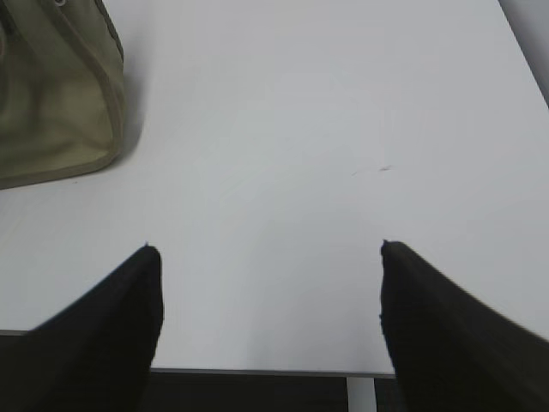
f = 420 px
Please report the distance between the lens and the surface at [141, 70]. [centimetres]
around 47.5 centimetres
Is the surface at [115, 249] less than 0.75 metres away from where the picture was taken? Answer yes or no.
yes
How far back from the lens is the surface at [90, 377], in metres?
around 0.075 metres
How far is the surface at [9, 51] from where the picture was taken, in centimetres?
around 31.8 centimetres
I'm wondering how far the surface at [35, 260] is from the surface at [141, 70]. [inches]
around 9.1 inches
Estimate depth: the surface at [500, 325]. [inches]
around 3.1 inches
